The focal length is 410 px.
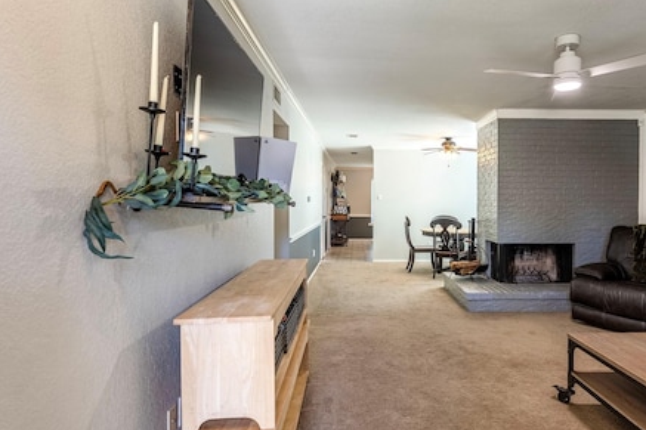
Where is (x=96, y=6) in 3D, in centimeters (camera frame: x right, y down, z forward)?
(-63, -59, 124)

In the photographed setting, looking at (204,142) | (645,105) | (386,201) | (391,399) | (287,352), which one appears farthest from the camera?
(386,201)

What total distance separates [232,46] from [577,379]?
267cm

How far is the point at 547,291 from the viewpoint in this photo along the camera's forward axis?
4.42m

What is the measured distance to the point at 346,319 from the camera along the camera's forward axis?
14.2ft

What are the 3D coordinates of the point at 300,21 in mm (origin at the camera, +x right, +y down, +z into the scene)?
(-124, -1209, 2560)

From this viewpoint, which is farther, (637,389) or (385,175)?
(385,175)

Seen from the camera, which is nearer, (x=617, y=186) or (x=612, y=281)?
(x=612, y=281)

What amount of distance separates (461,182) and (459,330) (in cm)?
480

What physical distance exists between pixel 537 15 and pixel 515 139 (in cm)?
280

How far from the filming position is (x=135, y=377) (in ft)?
4.88

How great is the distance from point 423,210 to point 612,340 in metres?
5.91

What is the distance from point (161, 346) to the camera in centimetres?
168

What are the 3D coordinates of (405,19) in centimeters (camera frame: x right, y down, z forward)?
(52, -121, 245)

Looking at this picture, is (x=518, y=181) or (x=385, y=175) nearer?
(x=518, y=181)

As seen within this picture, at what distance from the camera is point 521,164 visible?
482 centimetres

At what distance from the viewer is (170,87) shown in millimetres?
1713

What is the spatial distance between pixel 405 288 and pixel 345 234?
238 inches

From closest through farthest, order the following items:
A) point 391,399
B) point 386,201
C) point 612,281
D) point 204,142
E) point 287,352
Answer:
point 204,142 < point 287,352 < point 391,399 < point 612,281 < point 386,201

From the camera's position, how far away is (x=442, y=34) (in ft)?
8.68

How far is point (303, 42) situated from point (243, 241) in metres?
1.46

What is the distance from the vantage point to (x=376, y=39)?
2780 mm

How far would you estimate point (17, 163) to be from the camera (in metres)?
0.98
